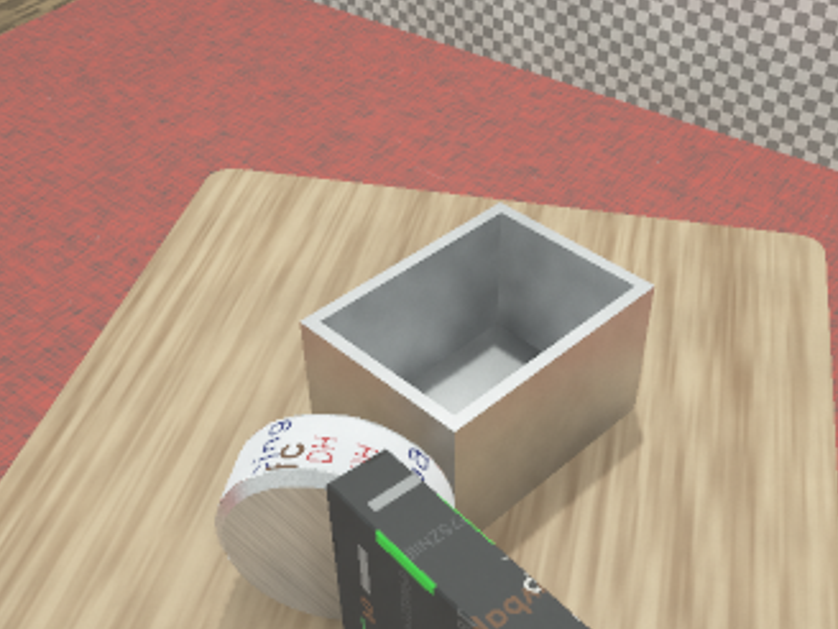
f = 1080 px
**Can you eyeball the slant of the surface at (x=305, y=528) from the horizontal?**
90 deg

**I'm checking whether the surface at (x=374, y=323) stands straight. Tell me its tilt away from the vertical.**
0 deg

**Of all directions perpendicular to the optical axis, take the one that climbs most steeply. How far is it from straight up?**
40 deg

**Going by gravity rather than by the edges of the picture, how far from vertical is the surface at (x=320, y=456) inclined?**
88 deg

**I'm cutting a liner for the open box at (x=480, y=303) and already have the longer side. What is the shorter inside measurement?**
7.7cm

